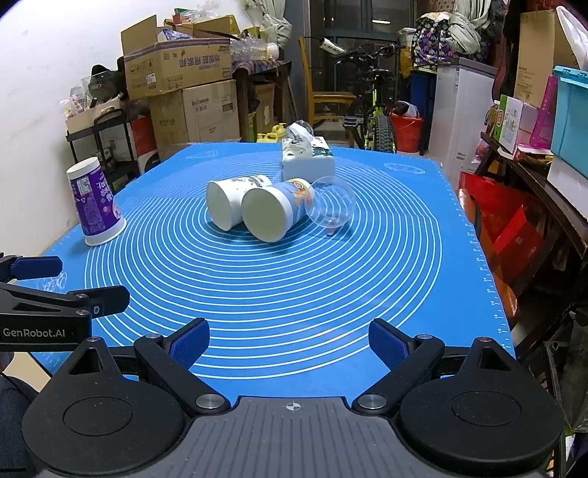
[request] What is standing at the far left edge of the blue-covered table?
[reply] A purple and white cup
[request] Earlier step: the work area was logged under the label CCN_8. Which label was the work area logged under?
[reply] CCN_8
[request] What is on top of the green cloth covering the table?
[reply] The cloth is blue, not green; cups are on it
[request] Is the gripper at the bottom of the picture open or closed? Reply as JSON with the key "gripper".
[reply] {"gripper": "open"}
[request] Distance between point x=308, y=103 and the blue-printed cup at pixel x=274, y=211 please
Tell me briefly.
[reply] ~193.6 cm
